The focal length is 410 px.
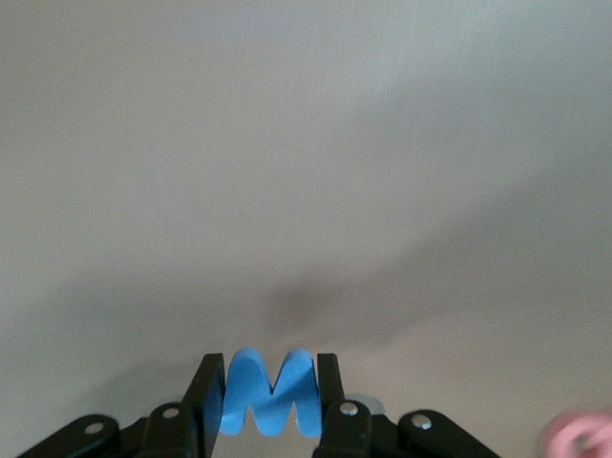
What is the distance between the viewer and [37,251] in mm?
206

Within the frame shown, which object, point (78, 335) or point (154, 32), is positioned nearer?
point (154, 32)

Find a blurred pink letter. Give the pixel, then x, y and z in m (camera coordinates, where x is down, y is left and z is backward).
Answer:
(582, 445), at (0.111, -0.141, -0.214)

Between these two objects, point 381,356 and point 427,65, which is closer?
point 427,65

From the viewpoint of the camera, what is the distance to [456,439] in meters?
0.102

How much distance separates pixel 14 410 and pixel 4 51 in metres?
0.186

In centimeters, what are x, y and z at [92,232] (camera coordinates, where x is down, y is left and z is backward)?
(0.2, 10.7, -20.4)

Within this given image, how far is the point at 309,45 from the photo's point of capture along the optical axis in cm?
19.1

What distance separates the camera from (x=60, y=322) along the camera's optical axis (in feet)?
0.694

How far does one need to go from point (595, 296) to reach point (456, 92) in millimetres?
123

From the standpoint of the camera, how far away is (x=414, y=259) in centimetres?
20.6

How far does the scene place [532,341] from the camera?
0.211m

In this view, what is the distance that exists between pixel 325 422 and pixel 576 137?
0.581 feet

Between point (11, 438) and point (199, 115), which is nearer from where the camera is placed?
point (199, 115)

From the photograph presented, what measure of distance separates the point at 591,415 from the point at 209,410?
0.200 m

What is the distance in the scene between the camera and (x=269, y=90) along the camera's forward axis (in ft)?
0.636

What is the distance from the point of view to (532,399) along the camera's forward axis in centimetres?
21.6

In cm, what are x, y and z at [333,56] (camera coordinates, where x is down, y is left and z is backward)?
(-8.1, -1.3, -19.2)
